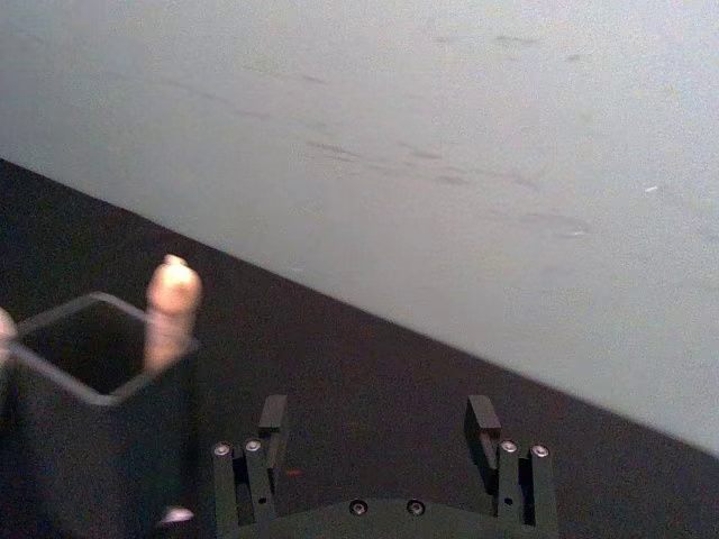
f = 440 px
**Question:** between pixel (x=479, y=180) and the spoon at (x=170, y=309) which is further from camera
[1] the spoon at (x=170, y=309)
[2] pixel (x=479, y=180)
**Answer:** [2]

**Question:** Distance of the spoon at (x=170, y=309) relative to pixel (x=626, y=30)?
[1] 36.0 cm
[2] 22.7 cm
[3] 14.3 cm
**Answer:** [1]

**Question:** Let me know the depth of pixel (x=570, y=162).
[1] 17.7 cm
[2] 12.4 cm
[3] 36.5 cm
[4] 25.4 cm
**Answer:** [3]

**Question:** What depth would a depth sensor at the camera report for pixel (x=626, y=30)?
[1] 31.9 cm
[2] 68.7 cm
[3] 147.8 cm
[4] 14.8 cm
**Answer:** [1]

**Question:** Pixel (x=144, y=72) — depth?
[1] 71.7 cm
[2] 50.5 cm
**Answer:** [2]

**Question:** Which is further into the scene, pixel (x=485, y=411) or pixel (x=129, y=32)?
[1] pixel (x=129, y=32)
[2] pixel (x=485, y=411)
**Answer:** [1]

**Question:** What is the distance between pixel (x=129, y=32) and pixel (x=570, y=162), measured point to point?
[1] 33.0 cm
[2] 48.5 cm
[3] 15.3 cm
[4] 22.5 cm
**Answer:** [2]

